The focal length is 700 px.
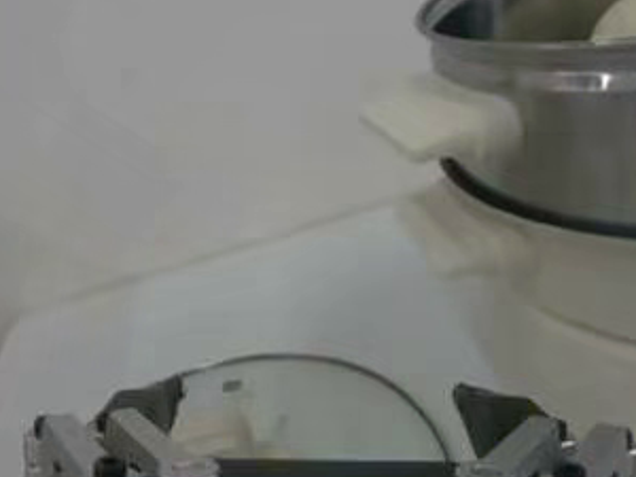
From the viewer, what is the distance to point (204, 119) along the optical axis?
62.6cm

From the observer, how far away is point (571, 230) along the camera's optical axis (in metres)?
0.282

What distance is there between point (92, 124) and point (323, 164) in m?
0.214

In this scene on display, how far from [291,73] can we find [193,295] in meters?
0.217

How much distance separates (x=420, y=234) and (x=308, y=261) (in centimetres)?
27.7

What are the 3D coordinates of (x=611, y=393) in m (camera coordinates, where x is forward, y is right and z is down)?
(0.323, 0.134, 0.070)

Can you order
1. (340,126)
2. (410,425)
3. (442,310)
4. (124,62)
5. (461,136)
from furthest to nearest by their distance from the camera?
(340,126) > (124,62) > (442,310) > (410,425) > (461,136)

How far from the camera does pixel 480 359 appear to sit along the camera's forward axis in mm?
458

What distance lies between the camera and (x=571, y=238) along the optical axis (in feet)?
0.942

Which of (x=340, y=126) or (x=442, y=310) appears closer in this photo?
(x=442, y=310)

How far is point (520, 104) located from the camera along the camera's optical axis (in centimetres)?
27.7

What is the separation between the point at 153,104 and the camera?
2.016 ft

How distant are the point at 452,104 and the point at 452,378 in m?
0.209

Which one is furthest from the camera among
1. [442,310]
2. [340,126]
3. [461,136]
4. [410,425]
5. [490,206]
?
[340,126]

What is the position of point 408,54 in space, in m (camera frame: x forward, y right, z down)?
(0.624, 0.080, -0.165)

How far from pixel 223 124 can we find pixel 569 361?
0.394 m

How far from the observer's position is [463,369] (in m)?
0.454

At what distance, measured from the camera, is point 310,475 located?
0.538 feet

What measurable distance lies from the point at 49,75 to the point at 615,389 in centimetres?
50.2

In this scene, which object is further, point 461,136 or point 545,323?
point 545,323

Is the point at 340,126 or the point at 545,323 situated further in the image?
the point at 340,126

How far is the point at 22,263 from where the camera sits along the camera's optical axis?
666 mm

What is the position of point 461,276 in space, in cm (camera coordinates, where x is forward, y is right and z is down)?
(32.4, 6.5, 1.7)
